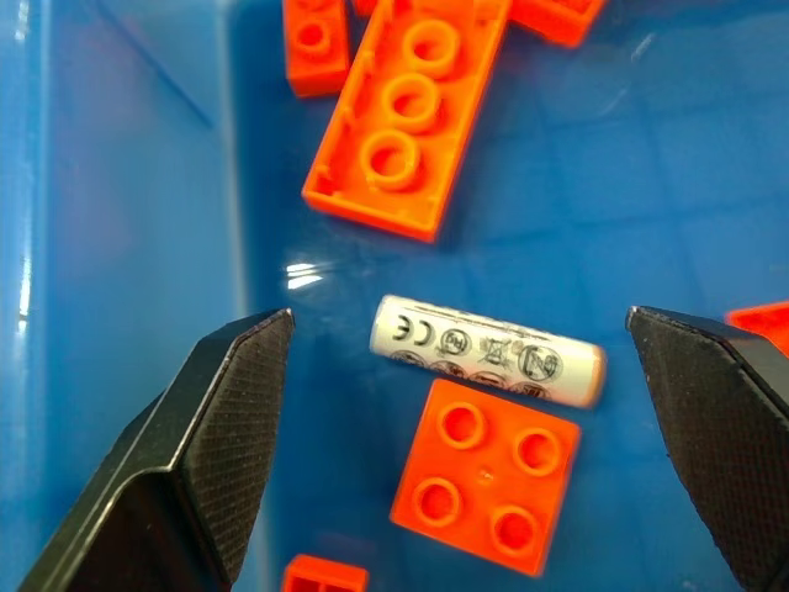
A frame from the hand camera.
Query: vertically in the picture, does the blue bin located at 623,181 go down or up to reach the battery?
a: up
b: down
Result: b
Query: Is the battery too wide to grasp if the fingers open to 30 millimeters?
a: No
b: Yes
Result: a
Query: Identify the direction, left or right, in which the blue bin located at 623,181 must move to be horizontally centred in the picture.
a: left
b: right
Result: a
